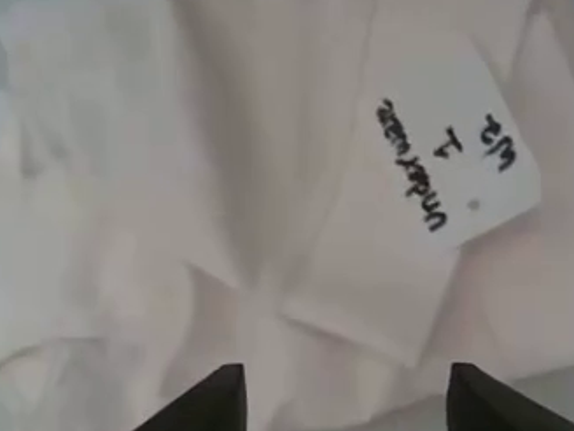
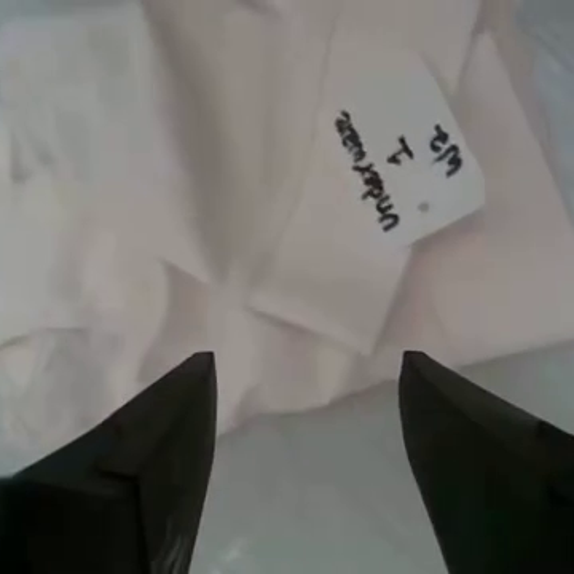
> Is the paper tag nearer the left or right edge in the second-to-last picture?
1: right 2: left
1
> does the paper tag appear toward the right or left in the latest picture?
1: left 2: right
2
